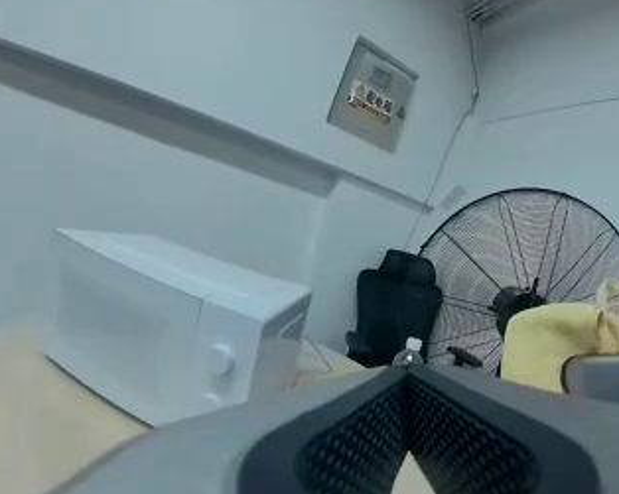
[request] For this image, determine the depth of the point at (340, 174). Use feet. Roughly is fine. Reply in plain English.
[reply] Depth: 5 ft.
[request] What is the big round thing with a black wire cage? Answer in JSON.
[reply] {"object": "fan"}
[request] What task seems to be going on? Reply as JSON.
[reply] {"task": "unclear; the gripper appears empty, near a table"}
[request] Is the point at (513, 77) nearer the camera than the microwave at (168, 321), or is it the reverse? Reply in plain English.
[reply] The microwave at (168, 321), by the look of it.
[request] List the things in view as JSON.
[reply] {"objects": ["white microwave", "large black fan", "black office chair", "clear bottle with white cap", "yellow fabric item", "electrical box on wall", "table", "gripper"]}
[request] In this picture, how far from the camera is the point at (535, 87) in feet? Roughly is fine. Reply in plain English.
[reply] 4 ft from the camera.
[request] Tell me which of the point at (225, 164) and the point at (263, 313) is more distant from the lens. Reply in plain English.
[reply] The point at (225, 164), by depth.
